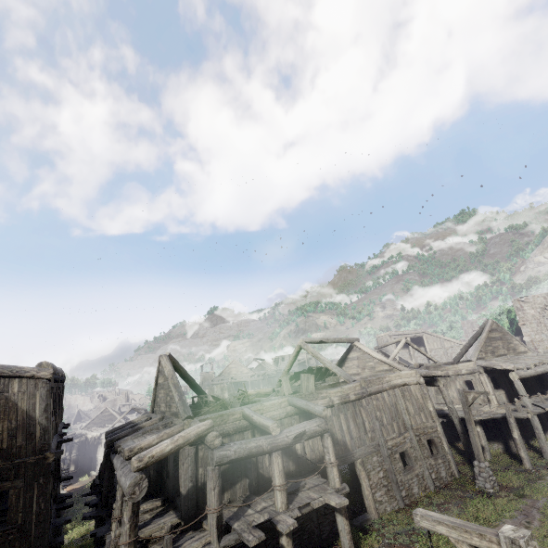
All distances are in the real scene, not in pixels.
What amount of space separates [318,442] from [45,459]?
1028 cm

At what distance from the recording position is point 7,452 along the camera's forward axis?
29.5ft

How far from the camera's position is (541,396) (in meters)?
19.7

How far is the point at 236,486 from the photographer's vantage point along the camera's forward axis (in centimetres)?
1100

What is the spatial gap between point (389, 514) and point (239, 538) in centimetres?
847

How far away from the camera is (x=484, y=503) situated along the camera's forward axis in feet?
39.6

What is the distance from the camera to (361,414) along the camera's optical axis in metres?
15.1

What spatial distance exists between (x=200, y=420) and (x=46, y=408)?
17.0 feet

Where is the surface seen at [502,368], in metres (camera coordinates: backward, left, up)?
(-20.24, -15.61, -6.59)

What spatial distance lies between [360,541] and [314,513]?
2.06 metres

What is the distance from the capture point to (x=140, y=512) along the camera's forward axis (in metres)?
11.1

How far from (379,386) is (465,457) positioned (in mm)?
9232

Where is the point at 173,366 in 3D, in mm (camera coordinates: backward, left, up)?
(-16279, 5567, -5243)

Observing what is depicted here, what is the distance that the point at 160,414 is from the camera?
1494 cm

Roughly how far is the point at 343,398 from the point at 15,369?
13.6 metres

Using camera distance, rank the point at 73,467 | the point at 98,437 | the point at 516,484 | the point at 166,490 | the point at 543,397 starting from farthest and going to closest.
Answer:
1. the point at 73,467
2. the point at 98,437
3. the point at 543,397
4. the point at 516,484
5. the point at 166,490

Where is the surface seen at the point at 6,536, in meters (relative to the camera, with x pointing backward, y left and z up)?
(-8.34, 7.78, -7.69)

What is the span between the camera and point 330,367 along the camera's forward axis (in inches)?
699

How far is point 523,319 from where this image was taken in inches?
1408

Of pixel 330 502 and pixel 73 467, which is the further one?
pixel 73 467

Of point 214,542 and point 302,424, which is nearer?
point 214,542

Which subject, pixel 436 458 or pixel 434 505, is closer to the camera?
pixel 434 505

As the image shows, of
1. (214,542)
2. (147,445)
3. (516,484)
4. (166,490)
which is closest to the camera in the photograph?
(214,542)
